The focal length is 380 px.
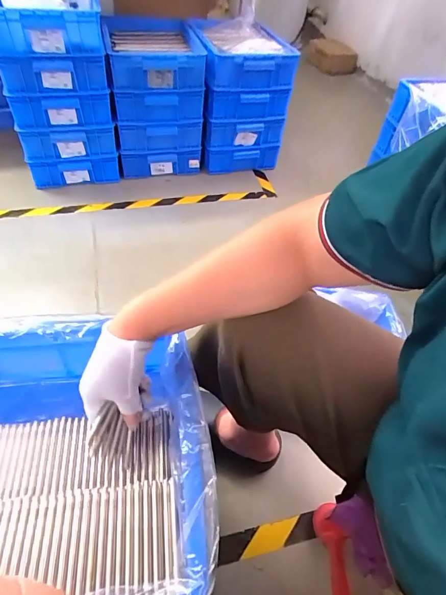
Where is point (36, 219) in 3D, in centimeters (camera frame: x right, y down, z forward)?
(-56.3, -23.6, 115.3)

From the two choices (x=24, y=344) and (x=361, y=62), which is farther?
(x=361, y=62)

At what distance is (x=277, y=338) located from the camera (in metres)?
0.417

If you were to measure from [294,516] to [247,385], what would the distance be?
42.8cm

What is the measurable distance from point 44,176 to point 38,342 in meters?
0.960

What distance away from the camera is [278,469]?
29.84 inches

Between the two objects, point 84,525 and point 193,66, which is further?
point 193,66

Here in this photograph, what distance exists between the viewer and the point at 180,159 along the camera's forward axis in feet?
4.468

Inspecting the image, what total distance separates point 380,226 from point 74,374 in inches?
17.01

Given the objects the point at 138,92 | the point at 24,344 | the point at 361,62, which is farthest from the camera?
the point at 361,62

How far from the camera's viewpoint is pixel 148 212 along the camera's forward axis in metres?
1.252

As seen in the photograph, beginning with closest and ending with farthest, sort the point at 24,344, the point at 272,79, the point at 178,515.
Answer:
the point at 178,515 → the point at 24,344 → the point at 272,79

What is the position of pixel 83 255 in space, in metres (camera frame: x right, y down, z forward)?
(-0.424, -0.127, 1.162)

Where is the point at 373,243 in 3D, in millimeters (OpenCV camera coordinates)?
(116, -41, 293)

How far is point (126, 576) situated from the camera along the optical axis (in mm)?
321

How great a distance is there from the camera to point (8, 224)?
1139mm

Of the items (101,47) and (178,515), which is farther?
(101,47)

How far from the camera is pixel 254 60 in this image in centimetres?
119.8

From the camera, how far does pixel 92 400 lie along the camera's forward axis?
40.5 cm

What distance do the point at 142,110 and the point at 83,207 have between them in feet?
1.169

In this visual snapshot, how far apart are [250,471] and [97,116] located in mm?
1050

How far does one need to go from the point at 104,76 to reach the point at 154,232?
0.449 meters

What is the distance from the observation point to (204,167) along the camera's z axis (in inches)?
56.49
